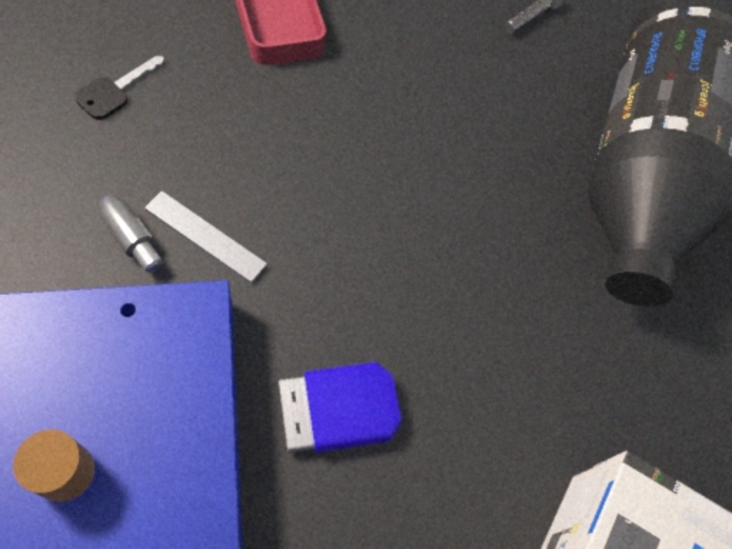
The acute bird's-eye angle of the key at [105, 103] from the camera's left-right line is 47°.
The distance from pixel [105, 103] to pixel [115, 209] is 7.5cm.
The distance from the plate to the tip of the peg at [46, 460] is 2.4cm.
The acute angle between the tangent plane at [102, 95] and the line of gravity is 89°.
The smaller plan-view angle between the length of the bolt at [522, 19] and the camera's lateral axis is 43°.
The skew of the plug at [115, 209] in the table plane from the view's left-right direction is 52°.
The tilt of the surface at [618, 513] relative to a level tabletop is 0°.
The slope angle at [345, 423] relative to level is 0°.
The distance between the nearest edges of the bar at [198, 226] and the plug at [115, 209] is 0.7cm.
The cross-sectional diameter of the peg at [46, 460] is 2.2cm.
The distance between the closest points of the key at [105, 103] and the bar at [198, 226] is 5.8cm.
